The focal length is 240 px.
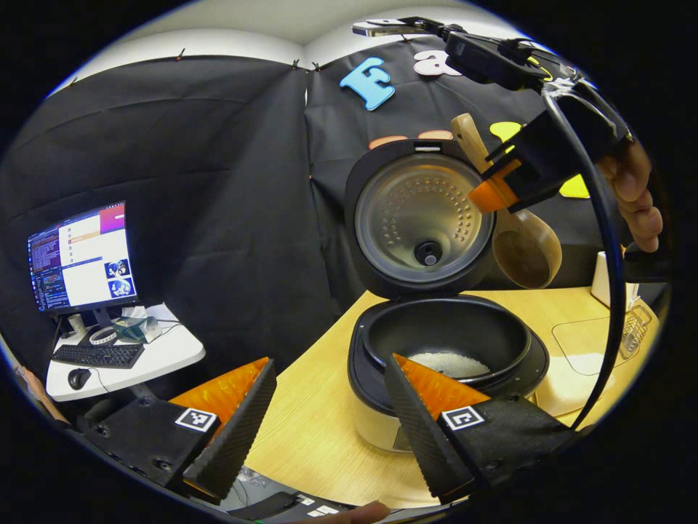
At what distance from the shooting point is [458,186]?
0.260 m

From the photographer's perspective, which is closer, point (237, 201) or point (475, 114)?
point (475, 114)

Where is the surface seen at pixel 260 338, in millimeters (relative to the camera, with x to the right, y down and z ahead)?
(-348, 346, 833)

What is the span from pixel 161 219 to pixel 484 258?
84.6 centimetres

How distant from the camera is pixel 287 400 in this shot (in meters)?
0.306

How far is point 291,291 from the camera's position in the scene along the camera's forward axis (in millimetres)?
891

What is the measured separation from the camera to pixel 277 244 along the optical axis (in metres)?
0.825

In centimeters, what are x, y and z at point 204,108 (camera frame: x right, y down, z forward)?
(-49.4, -62.3, 52.4)

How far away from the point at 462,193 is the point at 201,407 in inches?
13.28

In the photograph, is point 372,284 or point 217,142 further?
point 217,142

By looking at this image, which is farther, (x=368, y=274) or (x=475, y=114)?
(x=475, y=114)

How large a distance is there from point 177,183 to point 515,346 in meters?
0.922

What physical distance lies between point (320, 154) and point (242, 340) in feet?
2.897

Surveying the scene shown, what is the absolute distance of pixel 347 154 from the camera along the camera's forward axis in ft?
2.493

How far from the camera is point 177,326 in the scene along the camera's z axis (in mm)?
458

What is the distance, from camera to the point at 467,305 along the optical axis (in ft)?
0.987

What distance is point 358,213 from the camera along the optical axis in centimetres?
29.4
